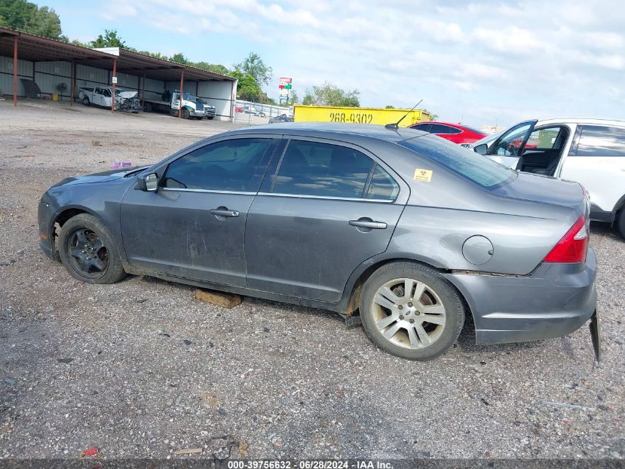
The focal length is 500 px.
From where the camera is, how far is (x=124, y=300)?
4.37m

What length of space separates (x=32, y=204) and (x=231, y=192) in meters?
4.77

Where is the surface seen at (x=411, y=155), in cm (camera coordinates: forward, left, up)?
(353, -70, 56)

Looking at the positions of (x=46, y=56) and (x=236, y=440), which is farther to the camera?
(x=46, y=56)

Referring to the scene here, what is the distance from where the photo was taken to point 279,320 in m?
4.09

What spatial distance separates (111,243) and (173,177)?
2.82 ft

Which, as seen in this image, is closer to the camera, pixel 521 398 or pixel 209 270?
pixel 521 398

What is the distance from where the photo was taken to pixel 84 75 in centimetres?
4400

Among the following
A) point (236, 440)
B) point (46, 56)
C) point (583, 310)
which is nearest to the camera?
point (236, 440)

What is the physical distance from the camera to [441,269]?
130 inches

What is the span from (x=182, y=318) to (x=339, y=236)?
1529 mm

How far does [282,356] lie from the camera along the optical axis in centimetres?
356

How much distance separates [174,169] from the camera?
4.28 meters

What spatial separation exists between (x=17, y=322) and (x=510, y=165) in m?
6.83

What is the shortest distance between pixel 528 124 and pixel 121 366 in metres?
6.91

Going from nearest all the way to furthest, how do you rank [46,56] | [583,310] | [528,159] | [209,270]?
[583,310] < [209,270] < [528,159] < [46,56]

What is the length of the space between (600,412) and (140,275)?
151 inches

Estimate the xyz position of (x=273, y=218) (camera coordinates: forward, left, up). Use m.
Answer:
(3.72, 0.29, 0.12)

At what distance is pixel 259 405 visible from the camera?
301 cm

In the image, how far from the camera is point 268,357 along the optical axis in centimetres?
354

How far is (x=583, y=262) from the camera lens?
3261 mm

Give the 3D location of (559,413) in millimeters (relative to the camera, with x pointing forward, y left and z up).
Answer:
(3010, -1485, -1079)

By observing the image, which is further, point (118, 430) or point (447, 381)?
point (447, 381)
